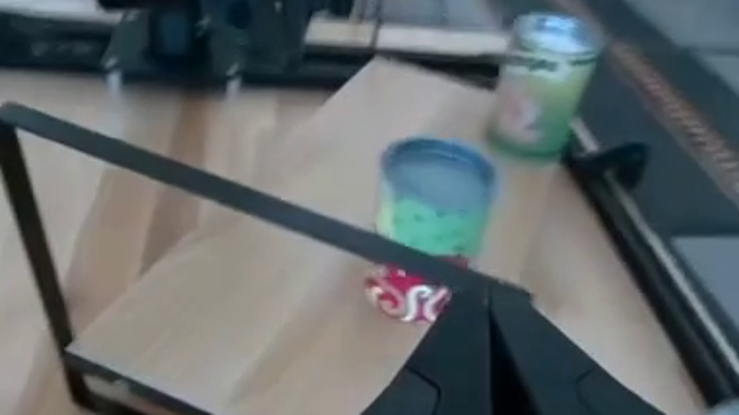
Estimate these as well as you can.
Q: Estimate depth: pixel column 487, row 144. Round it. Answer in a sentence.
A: The camera is separated from pixel column 487, row 144 by 0.52m.
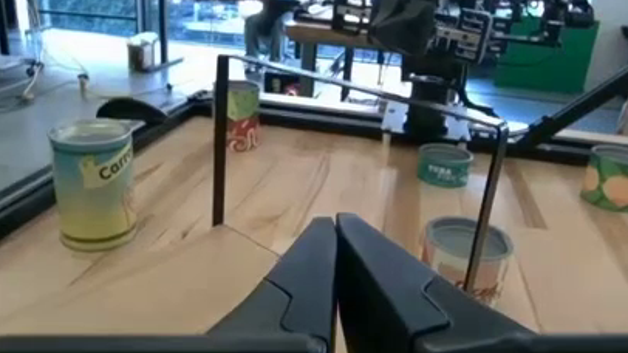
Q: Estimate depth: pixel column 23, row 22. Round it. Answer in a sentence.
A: The camera is separated from pixel column 23, row 22 by 4.30m.
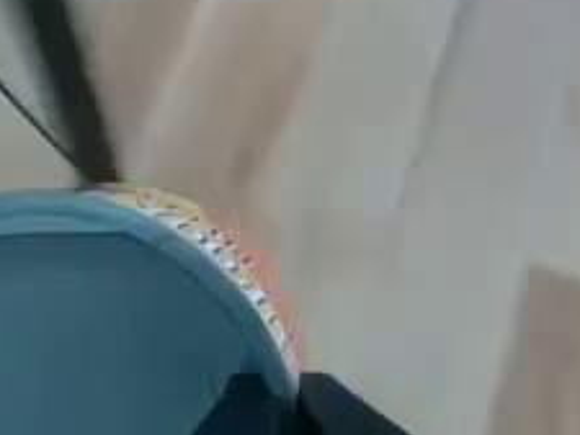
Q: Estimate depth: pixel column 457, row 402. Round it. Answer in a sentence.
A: The camera is separated from pixel column 457, row 402 by 0.26m.
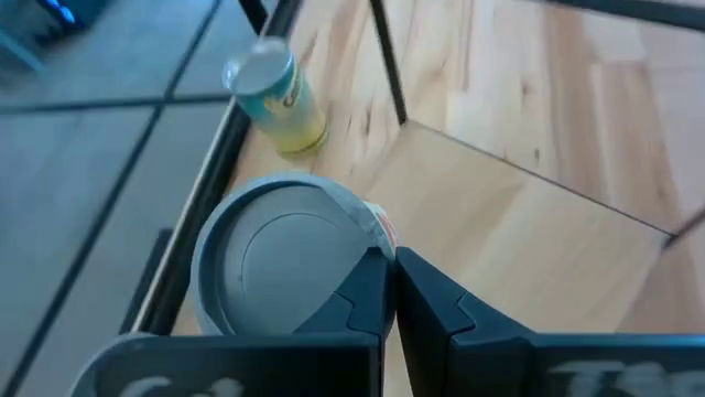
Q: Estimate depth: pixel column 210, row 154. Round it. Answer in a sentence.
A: The camera is separated from pixel column 210, row 154 by 0.40m.
